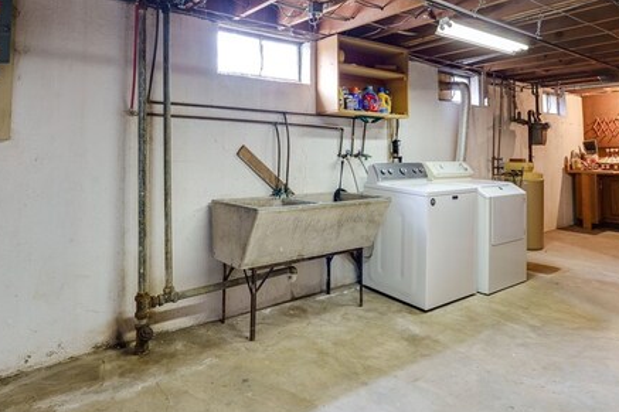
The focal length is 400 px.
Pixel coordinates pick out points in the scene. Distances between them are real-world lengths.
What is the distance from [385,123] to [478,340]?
7.16ft

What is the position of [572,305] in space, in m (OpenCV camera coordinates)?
(2.16, 0.80, 3.42)

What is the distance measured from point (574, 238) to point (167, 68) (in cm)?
599

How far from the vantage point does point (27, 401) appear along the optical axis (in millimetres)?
2054

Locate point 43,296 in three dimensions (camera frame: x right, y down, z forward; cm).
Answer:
(-158, 53, 236)

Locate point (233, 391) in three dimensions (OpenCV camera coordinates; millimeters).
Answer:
(-407, 974, 2166)

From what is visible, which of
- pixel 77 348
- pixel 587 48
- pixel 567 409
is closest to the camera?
pixel 567 409

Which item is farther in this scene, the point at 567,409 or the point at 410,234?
the point at 410,234

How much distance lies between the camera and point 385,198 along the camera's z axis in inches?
123

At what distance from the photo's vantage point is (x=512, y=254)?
386cm

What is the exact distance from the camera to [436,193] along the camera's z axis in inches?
127

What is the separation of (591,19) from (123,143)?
147 inches

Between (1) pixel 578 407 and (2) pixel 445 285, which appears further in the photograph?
(2) pixel 445 285

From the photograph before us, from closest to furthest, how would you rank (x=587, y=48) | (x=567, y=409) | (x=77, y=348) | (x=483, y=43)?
(x=567, y=409) → (x=77, y=348) → (x=483, y=43) → (x=587, y=48)

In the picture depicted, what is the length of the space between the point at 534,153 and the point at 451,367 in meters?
4.86

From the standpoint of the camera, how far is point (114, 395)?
83.1 inches

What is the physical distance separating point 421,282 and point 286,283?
1.10 meters

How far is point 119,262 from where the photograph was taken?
2.61m

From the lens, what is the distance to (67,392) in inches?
83.8

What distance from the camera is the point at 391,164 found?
383cm

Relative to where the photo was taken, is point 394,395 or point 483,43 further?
point 483,43

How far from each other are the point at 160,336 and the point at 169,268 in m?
0.49

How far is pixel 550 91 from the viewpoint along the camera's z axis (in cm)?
634
